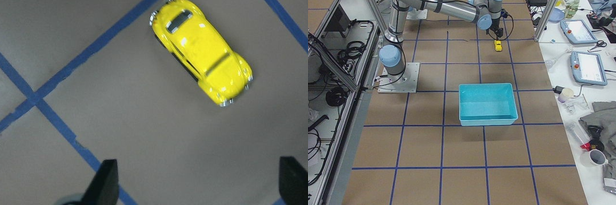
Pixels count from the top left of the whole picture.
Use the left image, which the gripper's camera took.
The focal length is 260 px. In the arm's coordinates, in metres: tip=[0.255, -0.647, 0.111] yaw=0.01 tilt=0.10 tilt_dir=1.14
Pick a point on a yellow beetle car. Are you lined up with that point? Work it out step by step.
Yellow beetle car: pixel (199, 51)
Spot straight below the gripper: (185, 126)
Offset right in the image: about 0.012 m
Offset up in the image: about 0.073 m
Image right, in the arm's axes = (cos(yaw), sin(yaw)) = (cos(0.01), sin(0.01)) = (1.000, 0.010)
Image up, in the arm's axes = (-sin(yaw), cos(yaw)) = (-0.010, 1.000)
Move = offset right * image right + offset up * image up = 0.012 * (1.000, 0.010) + 0.073 * (-0.010, 1.000) = (0.011, 0.073) m
Target = tip + move = (0.255, -0.647) + (0.011, 0.073) = (0.266, -0.574) m
Length of the move = sqrt(0.011^2 + 0.073^2) = 0.074 m
Lined up (within 0.02 m)? 0.074 >= 0.02, so no
